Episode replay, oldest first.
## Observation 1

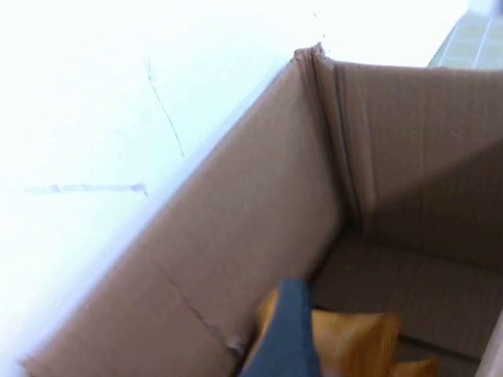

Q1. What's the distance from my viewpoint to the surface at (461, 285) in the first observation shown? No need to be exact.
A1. Roughly 424 mm.

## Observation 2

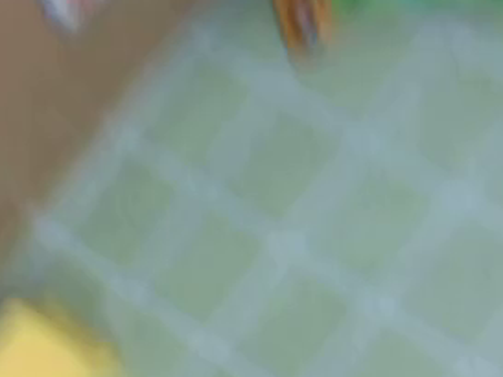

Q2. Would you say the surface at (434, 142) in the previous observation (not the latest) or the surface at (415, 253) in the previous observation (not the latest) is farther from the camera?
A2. The surface at (415, 253) in the previous observation (not the latest).

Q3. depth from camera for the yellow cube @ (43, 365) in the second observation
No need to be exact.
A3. Roughly 383 mm.

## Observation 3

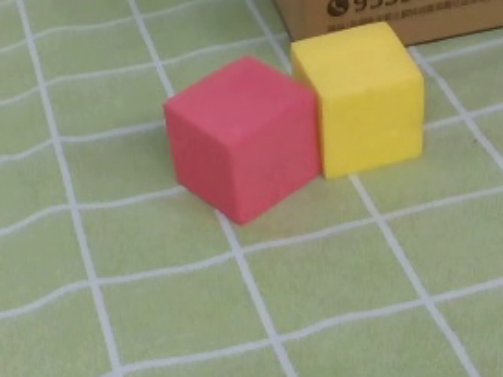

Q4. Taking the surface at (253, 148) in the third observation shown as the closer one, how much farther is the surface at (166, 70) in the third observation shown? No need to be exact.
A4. Roughly 91 mm.

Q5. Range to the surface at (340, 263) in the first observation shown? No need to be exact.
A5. Roughly 475 mm.

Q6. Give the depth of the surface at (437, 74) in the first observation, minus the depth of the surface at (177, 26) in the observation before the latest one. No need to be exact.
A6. -99 mm.

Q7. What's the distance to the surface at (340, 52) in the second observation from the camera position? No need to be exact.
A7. Roughly 408 mm.

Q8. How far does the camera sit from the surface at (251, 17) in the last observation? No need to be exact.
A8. Roughly 476 mm.

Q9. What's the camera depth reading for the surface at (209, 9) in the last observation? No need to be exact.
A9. Roughly 484 mm.

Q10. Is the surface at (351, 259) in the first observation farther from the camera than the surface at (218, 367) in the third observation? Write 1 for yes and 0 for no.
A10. 1

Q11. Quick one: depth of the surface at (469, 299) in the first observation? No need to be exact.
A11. Roughly 413 mm.

